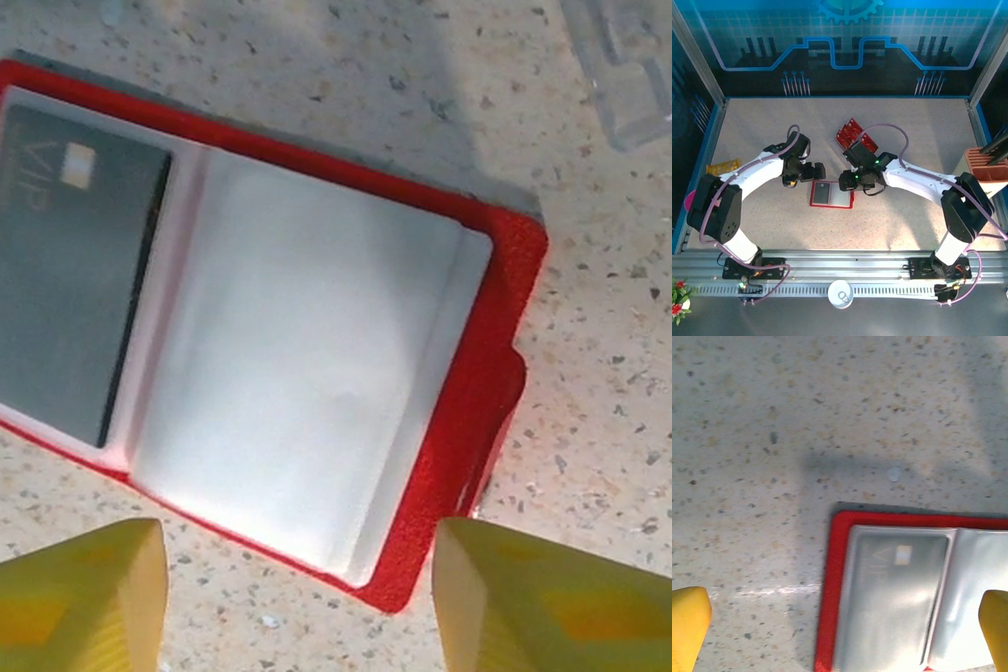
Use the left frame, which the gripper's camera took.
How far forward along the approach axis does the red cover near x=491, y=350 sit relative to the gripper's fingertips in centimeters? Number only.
6.6
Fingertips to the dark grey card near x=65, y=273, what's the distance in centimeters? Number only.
12.0
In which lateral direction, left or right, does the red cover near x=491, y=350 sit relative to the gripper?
right
